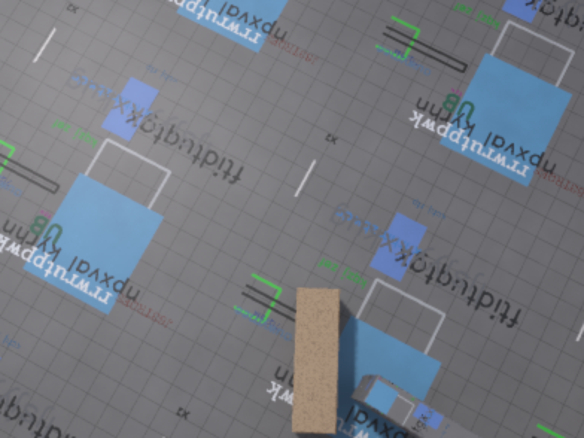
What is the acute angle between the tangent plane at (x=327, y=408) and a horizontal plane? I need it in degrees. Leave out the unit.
0

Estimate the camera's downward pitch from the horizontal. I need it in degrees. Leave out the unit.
78

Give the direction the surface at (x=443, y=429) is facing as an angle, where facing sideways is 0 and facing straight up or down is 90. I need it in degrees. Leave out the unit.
90

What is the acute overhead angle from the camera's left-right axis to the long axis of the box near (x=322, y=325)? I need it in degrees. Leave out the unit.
88

